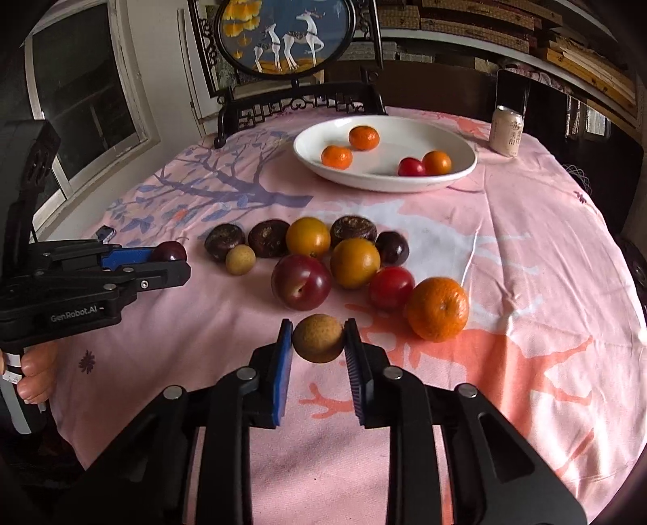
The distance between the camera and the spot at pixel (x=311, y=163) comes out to 0.261 m.
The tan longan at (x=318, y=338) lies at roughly 0.106 m from the camera.
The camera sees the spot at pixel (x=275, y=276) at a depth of 0.162 m.
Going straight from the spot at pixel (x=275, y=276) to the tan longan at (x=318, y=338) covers 0.068 m.
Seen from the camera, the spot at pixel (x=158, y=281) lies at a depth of 0.134 m.
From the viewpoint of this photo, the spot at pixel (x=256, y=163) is 0.368 m away.
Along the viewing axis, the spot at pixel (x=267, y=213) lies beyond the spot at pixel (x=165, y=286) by 0.125 m.
